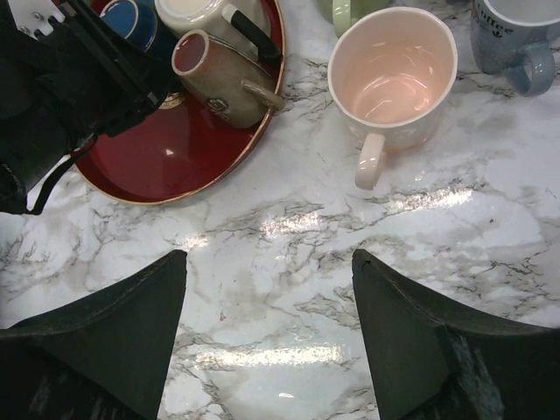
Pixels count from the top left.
What lateral offset do the fingertips have to make up to be aligned with the pink mug at x=394, y=66?
(A) right: 106 millimetres
(B) left: 106 millimetres
Answer: (A)
Sideways move to line up with the brown mug at x=210, y=74, please.
(A) right: 52 millimetres
(B) left: 52 millimetres
Answer: (B)
if the hand moves 500 millimetres straight ahead, does it still fall short of the pink mug at x=394, y=66
(A) No
(B) Yes
Answer: (A)
